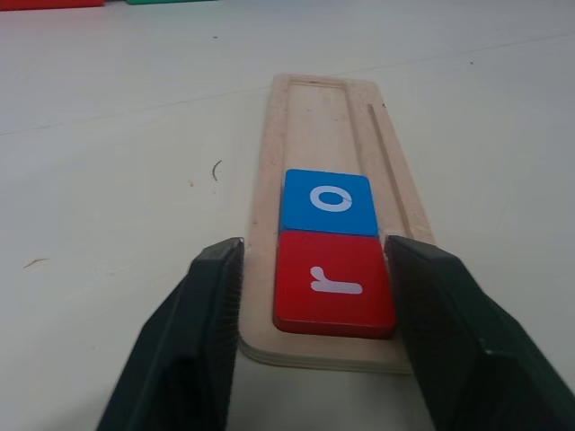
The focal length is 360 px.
Which of the spot at pixel [414, 235] and the spot at pixel [364, 291] is the camera farther from?
Answer:
the spot at pixel [414, 235]
So how far is the spot at pixel [386, 257] from the spot at pixel [414, 235]? No need to be exact.
Answer:
20 millimeters
Could you tell me how far apart the spot at pixel [254, 348] and the spot at pixel [333, 159] really are? No need to be exact.
Answer:
91 millimeters
Tell me how far into the scene the spot at pixel [241, 171] sits, measured from the camera. No need to be exact.
Answer:
146 millimeters
Please report the distance between the lens and the spot at pixel [254, 348]. No need to be exact.
Answer:
88 millimeters
Check which of the spot at pixel [386, 257] and the spot at pixel [70, 15] is farther from the camera.
Answer:
the spot at pixel [70, 15]
What's the spatial distance between the spot at pixel [241, 171] and the spot at pixel [364, 291]? No need to be exact.
Answer:
75 millimeters
